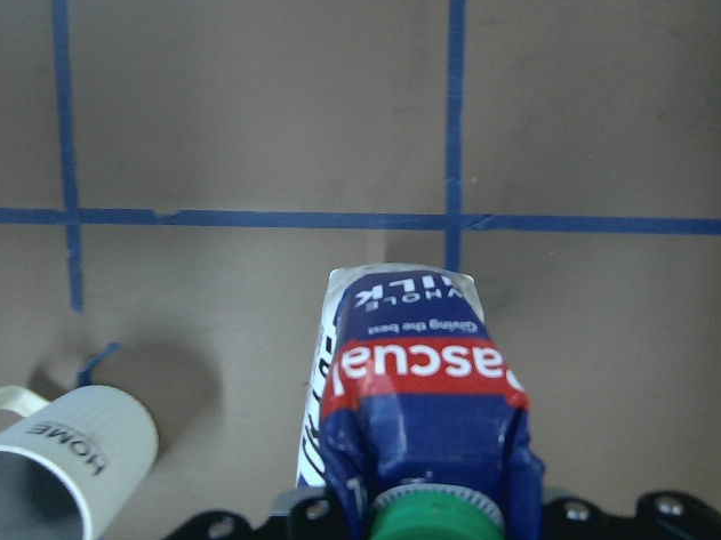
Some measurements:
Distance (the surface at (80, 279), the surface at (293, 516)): 29.5cm
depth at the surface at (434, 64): 31.6cm
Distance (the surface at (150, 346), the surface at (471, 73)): 27.0cm
